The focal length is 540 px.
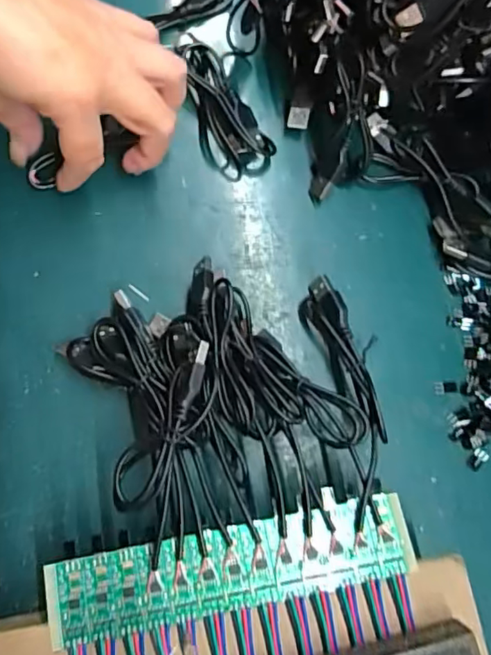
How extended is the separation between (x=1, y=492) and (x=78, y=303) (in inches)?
4.15

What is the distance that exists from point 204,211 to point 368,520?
7.11 inches

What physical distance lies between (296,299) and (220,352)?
67mm

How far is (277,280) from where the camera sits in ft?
1.071

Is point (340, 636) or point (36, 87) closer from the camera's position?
point (36, 87)

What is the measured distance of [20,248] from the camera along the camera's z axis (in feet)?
0.988

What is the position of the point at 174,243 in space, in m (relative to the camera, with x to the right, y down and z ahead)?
(-0.045, -0.054, 0.320)

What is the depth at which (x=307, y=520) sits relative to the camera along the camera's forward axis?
11.03 inches

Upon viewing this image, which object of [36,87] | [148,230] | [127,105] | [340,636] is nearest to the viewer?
[36,87]

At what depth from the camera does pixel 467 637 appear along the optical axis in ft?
0.886

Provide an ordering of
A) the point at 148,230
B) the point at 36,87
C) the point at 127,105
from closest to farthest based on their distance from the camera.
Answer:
the point at 36,87 → the point at 127,105 → the point at 148,230

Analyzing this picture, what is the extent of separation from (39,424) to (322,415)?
0.150 metres

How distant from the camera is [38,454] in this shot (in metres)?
0.296

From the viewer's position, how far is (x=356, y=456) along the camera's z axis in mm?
286

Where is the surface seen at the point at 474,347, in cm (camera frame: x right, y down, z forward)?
(12.5, 0.4, 33.5)

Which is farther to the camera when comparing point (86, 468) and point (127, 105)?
point (86, 468)

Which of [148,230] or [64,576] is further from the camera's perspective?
[148,230]

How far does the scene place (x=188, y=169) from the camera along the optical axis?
1.064 feet

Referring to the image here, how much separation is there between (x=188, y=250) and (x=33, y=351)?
106mm

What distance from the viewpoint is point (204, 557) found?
27.0 centimetres

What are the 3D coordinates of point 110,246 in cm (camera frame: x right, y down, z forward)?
(-8.3, -5.1, 31.2)

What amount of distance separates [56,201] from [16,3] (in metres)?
0.122

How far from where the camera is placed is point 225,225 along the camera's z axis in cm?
32.4
